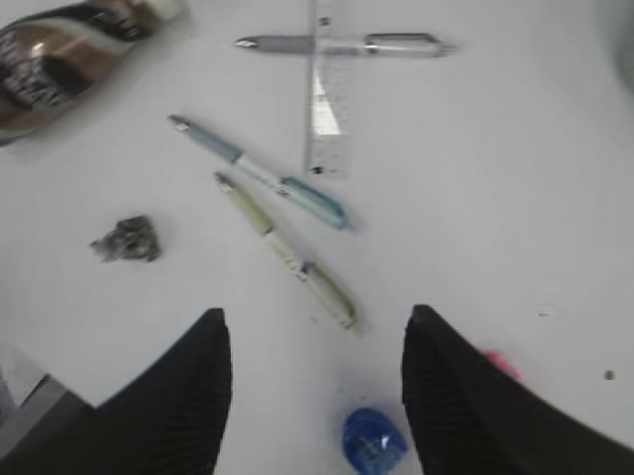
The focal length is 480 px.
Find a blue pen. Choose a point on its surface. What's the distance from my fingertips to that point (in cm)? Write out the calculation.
Where the fingertips would meet: at (314, 320), depth: about 12.1 cm
Blue pen: at (287, 187), depth: about 32.9 cm
Ahead = object depth - fingertip depth = 32.9 - 12.1 = 20.8 cm
Right of the fingertips: about -2.0 cm
Down from the fingertips: about -4.7 cm
Distance = sqrt(ahead^2 + right^2 + down^2) = sqrt(20.8^2 + (-2.0)^2 + (-4.7)^2) = 21.4 cm
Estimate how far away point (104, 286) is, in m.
0.35
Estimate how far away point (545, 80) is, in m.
0.33
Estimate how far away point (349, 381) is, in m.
0.34
